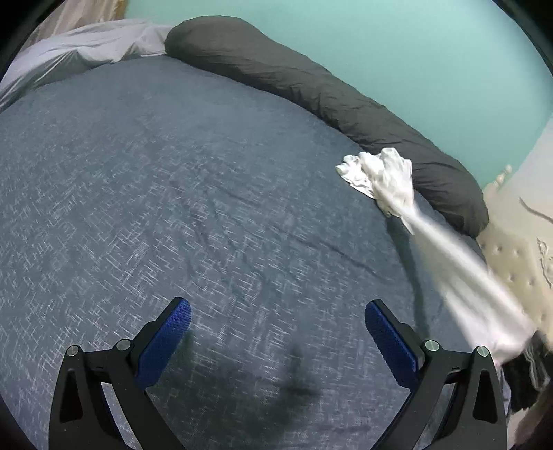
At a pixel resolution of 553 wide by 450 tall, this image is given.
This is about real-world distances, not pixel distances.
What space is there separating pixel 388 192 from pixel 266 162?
288 millimetres

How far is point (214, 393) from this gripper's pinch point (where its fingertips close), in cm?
11.4

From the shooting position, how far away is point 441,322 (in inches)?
13.64

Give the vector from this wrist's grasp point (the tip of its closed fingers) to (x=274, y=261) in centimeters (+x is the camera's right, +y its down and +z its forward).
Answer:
(-0.3, -0.3, 12.1)

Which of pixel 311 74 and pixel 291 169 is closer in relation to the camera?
pixel 291 169

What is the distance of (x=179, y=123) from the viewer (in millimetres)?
336

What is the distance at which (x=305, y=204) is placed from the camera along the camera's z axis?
0.346 meters

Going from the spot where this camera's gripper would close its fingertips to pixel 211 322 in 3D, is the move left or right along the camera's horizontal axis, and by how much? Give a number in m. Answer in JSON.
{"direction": "left", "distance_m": 0.059}

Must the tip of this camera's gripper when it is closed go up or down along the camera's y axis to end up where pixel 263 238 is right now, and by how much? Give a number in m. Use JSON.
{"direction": "up", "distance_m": 0.029}

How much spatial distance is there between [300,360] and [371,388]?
116mm

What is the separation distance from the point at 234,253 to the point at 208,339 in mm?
98

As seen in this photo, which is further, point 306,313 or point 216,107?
point 216,107

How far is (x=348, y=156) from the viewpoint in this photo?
0.558 meters

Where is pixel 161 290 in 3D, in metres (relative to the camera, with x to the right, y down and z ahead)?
(-0.106, 0.052, 0.173)

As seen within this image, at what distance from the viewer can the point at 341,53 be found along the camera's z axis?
0.705 m

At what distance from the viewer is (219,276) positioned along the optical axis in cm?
20.9

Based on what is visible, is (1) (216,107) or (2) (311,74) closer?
(1) (216,107)

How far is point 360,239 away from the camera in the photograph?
36.3 centimetres

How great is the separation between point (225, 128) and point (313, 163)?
201mm

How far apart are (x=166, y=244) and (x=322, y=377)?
0.215m

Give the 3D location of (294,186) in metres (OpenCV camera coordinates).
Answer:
(0.029, -0.081, 0.362)

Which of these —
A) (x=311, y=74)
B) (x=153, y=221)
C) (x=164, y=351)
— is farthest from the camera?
(x=311, y=74)

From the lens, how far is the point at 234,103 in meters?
0.485

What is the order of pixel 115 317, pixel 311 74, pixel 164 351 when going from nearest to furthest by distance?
pixel 164 351, pixel 115 317, pixel 311 74

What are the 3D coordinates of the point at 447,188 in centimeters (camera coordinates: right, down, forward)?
(76.2, -20.2, 72.9)

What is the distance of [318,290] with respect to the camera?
0.833ft

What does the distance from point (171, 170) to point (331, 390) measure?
0.337 meters
